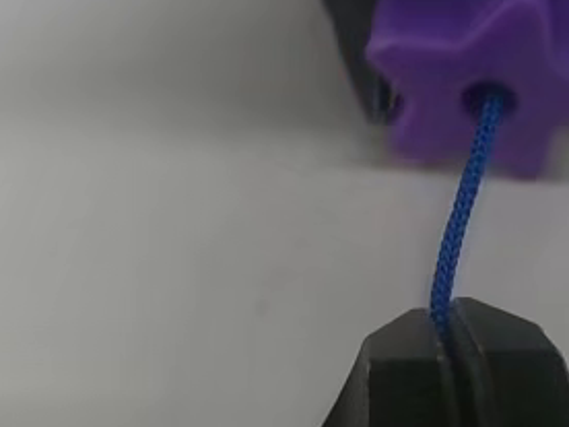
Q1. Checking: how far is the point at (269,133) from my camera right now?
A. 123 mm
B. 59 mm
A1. A. 123 mm

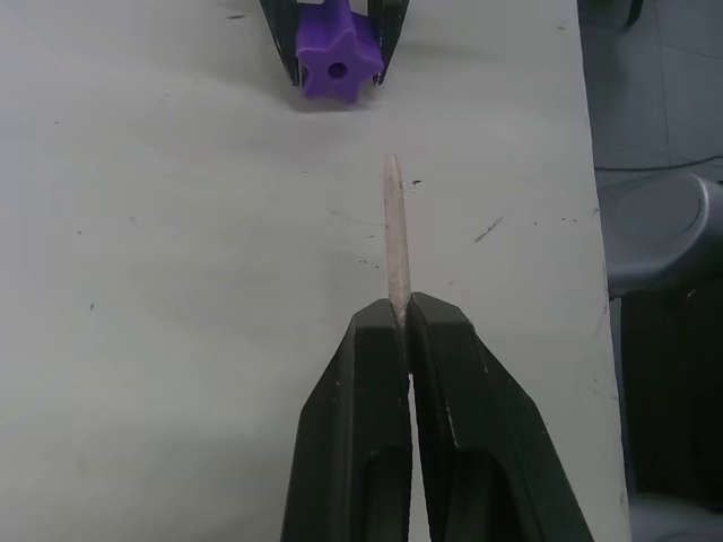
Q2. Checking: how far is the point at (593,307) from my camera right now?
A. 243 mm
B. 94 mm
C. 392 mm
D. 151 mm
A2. D. 151 mm

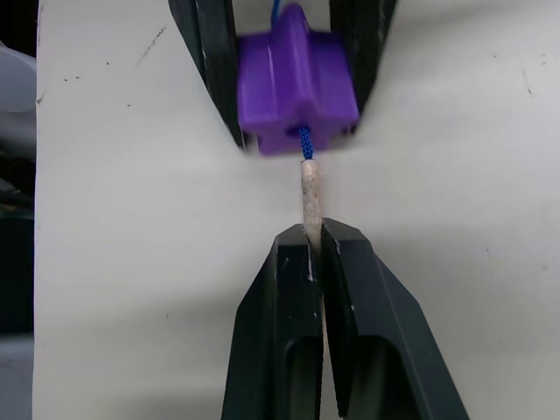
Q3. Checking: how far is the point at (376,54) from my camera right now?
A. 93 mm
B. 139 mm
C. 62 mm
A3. A. 93 mm

